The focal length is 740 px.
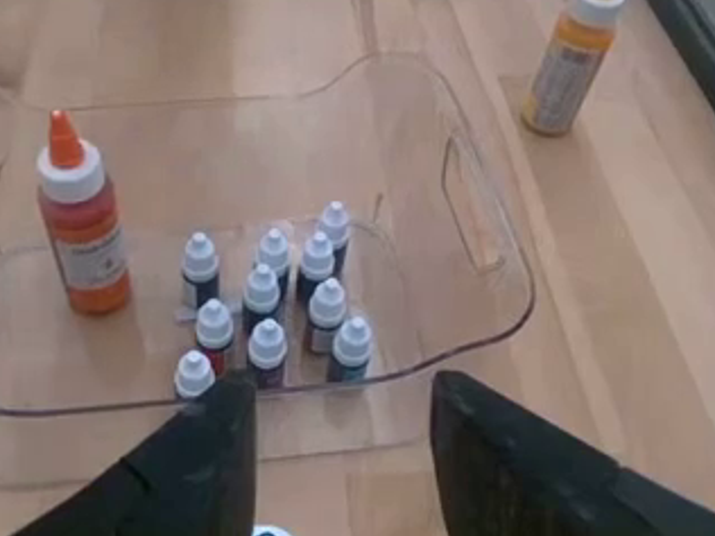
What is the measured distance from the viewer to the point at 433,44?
0.575 m

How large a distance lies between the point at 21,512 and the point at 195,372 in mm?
99

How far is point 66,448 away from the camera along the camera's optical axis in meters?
0.326

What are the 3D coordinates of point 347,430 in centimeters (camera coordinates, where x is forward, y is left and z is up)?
(35.9, 0.6, -8.0)

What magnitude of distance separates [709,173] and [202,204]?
334 mm

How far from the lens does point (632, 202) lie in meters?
0.491

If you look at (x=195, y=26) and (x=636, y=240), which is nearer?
(x=636, y=240)

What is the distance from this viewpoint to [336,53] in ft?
1.819

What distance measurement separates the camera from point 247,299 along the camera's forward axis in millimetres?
355

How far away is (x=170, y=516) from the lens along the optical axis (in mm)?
63

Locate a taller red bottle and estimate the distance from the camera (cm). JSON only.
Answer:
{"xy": [82, 222], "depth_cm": 32.2}

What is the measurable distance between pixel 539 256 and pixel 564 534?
394mm

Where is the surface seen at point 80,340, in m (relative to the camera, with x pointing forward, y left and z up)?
(0.367, 0.144, -0.037)

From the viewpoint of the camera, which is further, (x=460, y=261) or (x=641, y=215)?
(x=641, y=215)

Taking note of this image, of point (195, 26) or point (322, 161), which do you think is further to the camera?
point (195, 26)

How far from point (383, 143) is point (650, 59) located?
240 millimetres

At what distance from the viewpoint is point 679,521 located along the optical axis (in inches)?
2.58

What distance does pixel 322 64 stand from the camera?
544 mm
